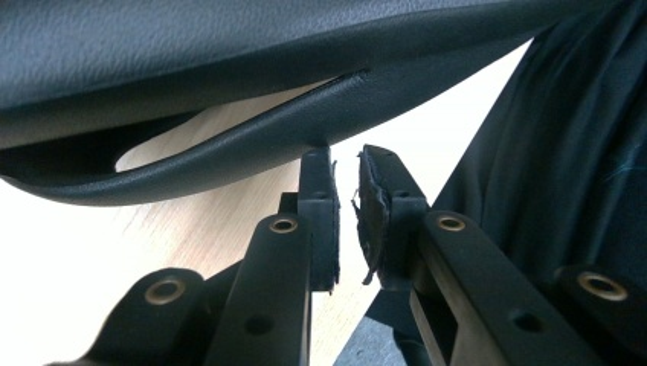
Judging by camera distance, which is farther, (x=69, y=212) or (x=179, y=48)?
(x=69, y=212)

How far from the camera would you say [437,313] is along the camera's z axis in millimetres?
76

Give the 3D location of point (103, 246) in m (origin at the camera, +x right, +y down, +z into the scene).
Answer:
(-0.096, 0.028, 0.144)

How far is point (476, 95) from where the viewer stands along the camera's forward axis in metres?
0.169

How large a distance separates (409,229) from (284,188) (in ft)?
0.266

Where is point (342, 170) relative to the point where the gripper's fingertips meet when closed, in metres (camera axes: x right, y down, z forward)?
(0.005, -0.002, 0.059)

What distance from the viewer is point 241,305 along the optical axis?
0.055 metres

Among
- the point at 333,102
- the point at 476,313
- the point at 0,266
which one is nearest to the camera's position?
the point at 476,313

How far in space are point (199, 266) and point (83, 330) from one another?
5.7 cm

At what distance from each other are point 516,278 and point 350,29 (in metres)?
0.059

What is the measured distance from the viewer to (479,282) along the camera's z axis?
0.059 meters

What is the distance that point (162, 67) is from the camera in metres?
0.067

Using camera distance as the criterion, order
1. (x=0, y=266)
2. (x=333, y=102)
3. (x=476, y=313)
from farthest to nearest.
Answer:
1. (x=0, y=266)
2. (x=333, y=102)
3. (x=476, y=313)

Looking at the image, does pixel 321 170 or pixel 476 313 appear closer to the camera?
pixel 476 313

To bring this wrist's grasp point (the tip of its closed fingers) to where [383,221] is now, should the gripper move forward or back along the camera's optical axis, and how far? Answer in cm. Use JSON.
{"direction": "back", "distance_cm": 2.3}

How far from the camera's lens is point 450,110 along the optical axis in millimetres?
167

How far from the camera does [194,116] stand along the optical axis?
145mm

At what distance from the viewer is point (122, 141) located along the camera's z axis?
5.12 inches

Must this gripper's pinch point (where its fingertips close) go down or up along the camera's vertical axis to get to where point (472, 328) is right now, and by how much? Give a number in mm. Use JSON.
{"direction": "down", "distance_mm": 29}

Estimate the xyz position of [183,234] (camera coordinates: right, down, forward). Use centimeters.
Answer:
(-6.3, 2.3, 14.9)

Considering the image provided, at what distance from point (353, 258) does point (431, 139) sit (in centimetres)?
7.2

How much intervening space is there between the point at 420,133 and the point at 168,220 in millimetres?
126

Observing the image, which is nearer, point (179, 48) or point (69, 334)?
point (179, 48)

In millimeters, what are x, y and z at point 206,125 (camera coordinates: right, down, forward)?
(-52, -26, 147)

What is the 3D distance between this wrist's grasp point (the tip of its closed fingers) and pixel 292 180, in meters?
0.051

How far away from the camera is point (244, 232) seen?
154 mm

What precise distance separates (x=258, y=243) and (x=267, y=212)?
86 mm
